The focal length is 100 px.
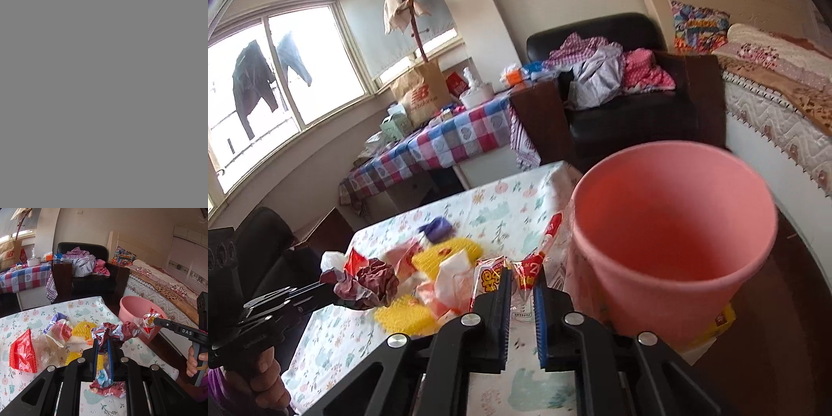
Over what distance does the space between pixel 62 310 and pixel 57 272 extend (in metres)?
0.632

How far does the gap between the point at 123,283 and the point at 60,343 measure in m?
1.211

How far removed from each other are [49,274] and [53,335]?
810mm

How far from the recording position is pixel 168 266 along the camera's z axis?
8.101 feet

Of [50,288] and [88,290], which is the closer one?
[50,288]

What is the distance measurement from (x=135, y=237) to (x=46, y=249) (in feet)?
5.408

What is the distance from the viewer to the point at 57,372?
0.194 feet

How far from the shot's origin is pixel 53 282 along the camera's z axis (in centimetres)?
80.4

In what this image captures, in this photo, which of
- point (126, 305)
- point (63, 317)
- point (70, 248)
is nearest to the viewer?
point (63, 317)

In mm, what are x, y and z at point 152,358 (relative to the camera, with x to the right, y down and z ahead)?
(138, 129, 233)

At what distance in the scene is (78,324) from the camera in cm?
24.6

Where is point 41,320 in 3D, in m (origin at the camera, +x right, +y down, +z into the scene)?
(-0.206, 0.026, 0.280)

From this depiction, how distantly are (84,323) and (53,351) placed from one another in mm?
117

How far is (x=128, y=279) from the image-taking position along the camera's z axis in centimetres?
125.3

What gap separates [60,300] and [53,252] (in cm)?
88.2

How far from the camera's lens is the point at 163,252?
2.105m

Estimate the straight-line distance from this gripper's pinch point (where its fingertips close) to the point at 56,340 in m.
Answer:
0.119

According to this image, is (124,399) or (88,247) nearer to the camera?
(124,399)

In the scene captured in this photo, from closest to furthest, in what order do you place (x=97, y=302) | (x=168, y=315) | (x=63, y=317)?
(x=63, y=317) → (x=97, y=302) → (x=168, y=315)

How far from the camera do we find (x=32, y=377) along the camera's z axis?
0.136 m

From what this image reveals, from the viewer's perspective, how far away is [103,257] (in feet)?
4.691

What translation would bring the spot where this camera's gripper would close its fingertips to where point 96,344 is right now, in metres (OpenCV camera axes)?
(-0.007, -0.006, -0.029)

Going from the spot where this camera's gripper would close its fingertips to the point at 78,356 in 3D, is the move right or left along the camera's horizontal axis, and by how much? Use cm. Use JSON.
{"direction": "left", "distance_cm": 5.6}

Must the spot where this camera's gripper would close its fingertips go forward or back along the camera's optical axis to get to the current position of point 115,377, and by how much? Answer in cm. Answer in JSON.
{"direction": "back", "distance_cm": 6.9}

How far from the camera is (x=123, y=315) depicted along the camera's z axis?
1.203 ft

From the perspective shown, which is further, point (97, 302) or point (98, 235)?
point (98, 235)

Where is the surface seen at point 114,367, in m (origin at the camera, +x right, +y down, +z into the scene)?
(0.008, 0.042, 0.067)
